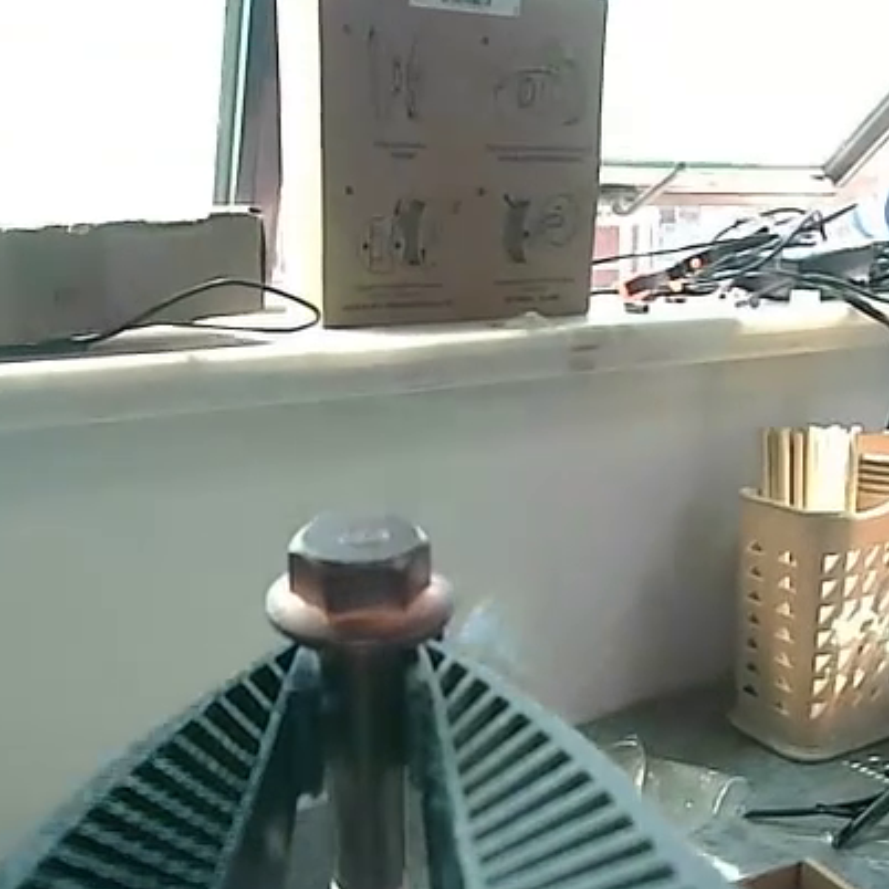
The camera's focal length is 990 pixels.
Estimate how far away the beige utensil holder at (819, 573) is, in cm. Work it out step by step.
Physical span ~ 15.5 cm
Opposite edges: (821, 760), (828, 514)
Span in the image = sqrt((828 - 821)**2 + (760 - 514)**2) = 246 px
Distance from the camera = focal length * physical span / span in the image = 990 * 15.5 / 246 = 62.4 cm
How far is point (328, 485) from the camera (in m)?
0.542
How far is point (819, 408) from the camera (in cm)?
71.2
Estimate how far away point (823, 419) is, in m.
0.718
